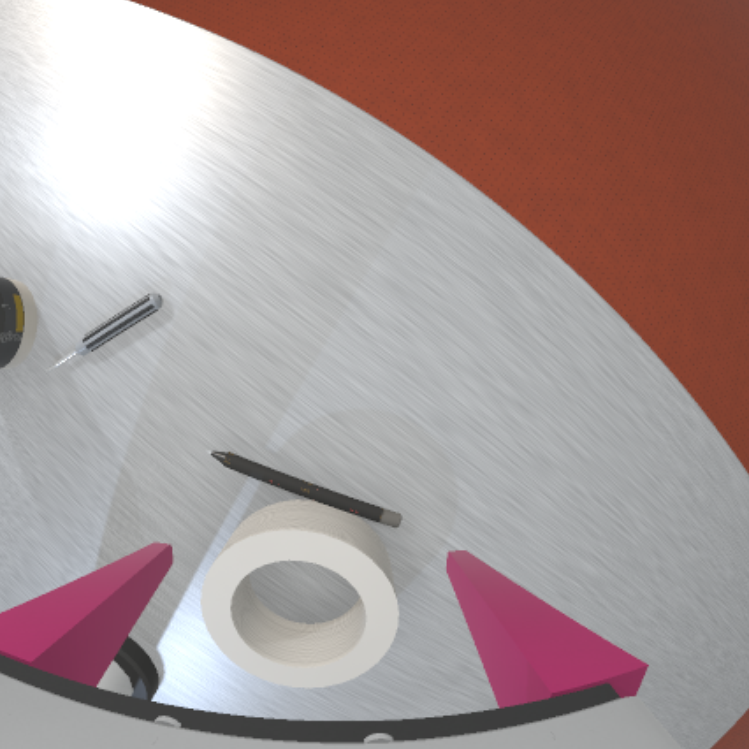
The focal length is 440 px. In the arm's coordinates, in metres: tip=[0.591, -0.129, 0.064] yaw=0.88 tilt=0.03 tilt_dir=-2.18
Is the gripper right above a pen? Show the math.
Pen: pixel (308, 489)
Spot straight below the gripper: (327, 470)
Gap right in the image: about -0.010 m
Gap up in the image: about -0.010 m
Image right, in the arm's axes = (cos(yaw), sin(yaw)) = (cos(0.88), sin(0.88)) = (0.637, 0.771)
Image up, in the arm's axes = (-sin(yaw), cos(yaw)) = (-0.771, 0.637)
Move = gap right * image right + gap up * image up = -0.010 * (0.637, 0.771) + (-0.010) * (-0.771, 0.637) = (0.001, -0.014) m
New position = tip + move = (0.591, -0.129) + (0.001, -0.014) = (0.592, -0.143) m
Length of the move = sqrt(0.001^2 + (-0.014)^2) = 0.014 m
Lined up (within 0.02 m)? 0.014 < 0.02, so yes
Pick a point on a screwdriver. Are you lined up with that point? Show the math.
Screwdriver: pixel (115, 327)
Spot straight below the gripper: (327, 470)
Gap right in the image: about -0.133 m
Gap up in the image: about 0.086 m
Image right, in the arm's axes = (cos(yaw), sin(yaw)) = (cos(0.88), sin(0.88)) = (0.637, 0.771)
Image up, in the arm's axes = (-sin(yaw), cos(yaw)) = (-0.771, 0.637)
Move = gap right * image right + gap up * image up = -0.133 * (0.637, 0.771) + 0.086 * (-0.771, 0.637) = (-0.151, -0.048) m
New position = tip + move = (0.591, -0.129) + (-0.151, -0.048) = (0.440, -0.177) m
Length of the move = sqrt((-0.151)^2 + (-0.048)^2) = 0.158 m
Lined up (within 0.02 m)? 0.158 >= 0.02, so no
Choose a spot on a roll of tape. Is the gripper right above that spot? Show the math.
Roll of tape: pixel (285, 639)
Spot straight below the gripper: (327, 470)
Gap right in the image: about -0.025 m
Gap up in the image: about -0.111 m
Image right, in the arm's axes = (cos(yaw), sin(yaw)) = (cos(0.88), sin(0.88)) = (0.637, 0.771)
Image up, in the arm's axes = (-sin(yaw), cos(yaw)) = (-0.771, 0.637)
Move = gap right * image right + gap up * image up = -0.025 * (0.637, 0.771) + (-0.111) * (-0.771, 0.637) = (0.070, -0.090) m
New position = tip + move = (0.591, -0.129) + (0.070, -0.090) = (0.661, -0.219) m
Length of the move = sqrt(0.070^2 + (-0.090)^2) = 0.114 m
Lined up (within 0.02 m)? 0.114 >= 0.02, so no
